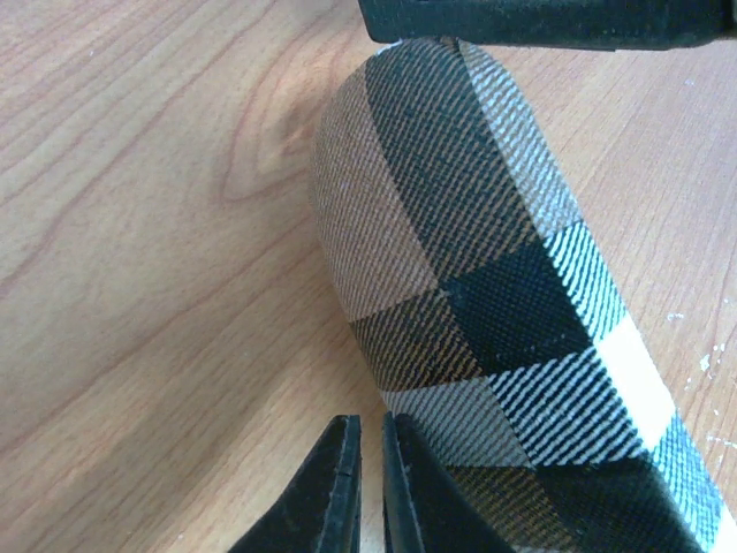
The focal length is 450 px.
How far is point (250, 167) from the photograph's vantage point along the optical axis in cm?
13.1

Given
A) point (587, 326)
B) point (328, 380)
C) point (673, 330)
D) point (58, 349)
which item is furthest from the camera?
point (673, 330)

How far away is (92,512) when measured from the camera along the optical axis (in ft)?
0.328

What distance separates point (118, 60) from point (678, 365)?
23.4 centimetres

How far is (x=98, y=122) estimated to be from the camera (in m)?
0.117

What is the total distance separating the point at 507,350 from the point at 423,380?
2.0 cm

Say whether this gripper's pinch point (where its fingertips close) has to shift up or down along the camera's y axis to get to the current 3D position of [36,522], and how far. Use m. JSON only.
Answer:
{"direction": "down", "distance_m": 0.018}

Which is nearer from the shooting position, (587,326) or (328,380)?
(587,326)

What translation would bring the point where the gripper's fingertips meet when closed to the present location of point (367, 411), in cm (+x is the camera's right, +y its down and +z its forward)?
(0.0, 0.4, 3.6)

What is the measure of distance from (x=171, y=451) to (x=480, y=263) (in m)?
0.087

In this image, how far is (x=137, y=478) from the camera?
10.5 centimetres

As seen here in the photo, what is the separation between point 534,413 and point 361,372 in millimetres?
66

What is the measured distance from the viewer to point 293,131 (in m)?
0.139

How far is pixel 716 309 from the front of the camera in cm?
21.0

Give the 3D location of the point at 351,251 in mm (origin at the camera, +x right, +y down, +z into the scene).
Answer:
(-3, -5, 92)

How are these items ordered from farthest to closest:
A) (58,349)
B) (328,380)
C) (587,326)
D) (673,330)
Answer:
1. (673,330)
2. (328,380)
3. (58,349)
4. (587,326)

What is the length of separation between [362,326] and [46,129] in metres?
0.094

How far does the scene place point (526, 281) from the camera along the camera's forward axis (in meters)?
0.070

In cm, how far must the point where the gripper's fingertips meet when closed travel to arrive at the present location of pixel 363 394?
3.6

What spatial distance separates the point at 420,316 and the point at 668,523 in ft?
0.158

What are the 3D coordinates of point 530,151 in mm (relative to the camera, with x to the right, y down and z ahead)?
(26, -20, 71)

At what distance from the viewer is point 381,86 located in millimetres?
80

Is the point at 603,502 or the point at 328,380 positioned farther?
the point at 328,380

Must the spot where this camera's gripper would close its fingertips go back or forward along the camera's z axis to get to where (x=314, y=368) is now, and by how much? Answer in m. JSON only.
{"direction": "forward", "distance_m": 0.032}

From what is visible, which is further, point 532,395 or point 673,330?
point 673,330

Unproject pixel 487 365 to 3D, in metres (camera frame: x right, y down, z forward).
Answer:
(0.021, 0.015, 0.076)

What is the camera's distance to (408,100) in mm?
77
